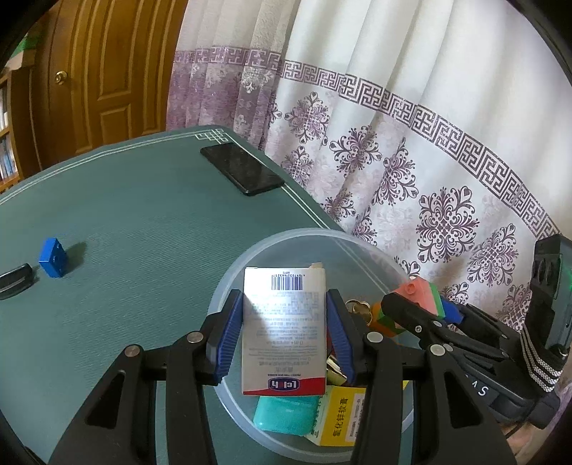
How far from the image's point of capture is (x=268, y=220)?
0.288 meters

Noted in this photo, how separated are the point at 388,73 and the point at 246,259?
1.262ft

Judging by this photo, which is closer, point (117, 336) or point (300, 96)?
point (117, 336)

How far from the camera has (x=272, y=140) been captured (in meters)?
0.525

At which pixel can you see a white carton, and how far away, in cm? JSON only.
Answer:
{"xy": [284, 332], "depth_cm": 10.7}

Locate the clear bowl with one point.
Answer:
[286,239]

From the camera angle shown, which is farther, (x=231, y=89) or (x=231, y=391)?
(x=231, y=89)

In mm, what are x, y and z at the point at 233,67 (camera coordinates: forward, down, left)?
(393, -404, 116)

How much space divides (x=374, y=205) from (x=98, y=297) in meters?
0.456

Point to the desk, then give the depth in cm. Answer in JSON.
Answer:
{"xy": [143, 232], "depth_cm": 22.3}

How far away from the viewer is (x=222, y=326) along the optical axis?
3.13 inches

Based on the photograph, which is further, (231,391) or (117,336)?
(117,336)

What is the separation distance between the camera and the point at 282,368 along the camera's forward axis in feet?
0.332

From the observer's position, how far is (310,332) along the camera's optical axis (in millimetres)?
109

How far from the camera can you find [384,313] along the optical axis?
150 mm

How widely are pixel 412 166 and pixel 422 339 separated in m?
0.304

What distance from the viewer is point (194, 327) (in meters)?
0.172

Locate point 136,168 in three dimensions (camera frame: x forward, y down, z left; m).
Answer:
(0.302, -0.121, 0.250)

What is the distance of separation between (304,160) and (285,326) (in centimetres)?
55.1

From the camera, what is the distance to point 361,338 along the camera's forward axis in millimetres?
72
